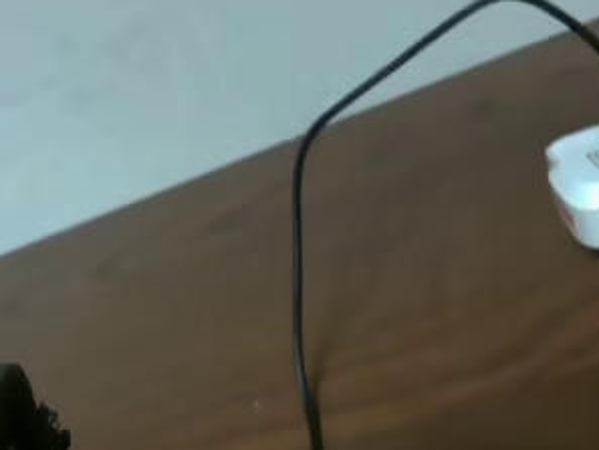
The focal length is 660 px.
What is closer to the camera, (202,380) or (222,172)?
(202,380)

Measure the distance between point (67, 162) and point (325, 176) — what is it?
261mm

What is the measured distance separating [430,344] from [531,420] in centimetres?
7.1

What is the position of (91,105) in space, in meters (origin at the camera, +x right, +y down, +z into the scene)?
(-0.185, -0.108, 0.596)

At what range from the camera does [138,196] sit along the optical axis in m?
0.649

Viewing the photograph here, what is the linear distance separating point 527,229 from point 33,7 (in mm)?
434

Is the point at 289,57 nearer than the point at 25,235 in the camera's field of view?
Yes

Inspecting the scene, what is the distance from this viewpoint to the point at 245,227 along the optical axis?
51.9 cm

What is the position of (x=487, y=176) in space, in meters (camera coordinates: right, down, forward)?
(0.126, -0.033, 0.432)

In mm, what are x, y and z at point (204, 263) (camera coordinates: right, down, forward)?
(-70, 28, 500)

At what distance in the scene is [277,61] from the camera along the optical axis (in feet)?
1.882

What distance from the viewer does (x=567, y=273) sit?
0.335 meters

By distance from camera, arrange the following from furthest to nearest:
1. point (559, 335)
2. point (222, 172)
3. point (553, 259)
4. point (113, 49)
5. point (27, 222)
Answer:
point (27, 222) → point (222, 172) → point (113, 49) → point (553, 259) → point (559, 335)

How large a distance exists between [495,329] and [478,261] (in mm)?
54

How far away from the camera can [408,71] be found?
0.580 m

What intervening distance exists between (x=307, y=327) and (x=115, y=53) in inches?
12.53

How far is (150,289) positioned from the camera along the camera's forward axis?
1.656 feet

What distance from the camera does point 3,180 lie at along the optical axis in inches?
25.12

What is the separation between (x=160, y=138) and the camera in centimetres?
61.4

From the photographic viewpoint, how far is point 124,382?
1.409 feet

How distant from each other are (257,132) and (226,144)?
3.1 centimetres

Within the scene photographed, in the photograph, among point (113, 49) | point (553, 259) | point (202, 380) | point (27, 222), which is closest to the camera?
point (553, 259)

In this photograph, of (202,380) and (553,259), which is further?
(202,380)
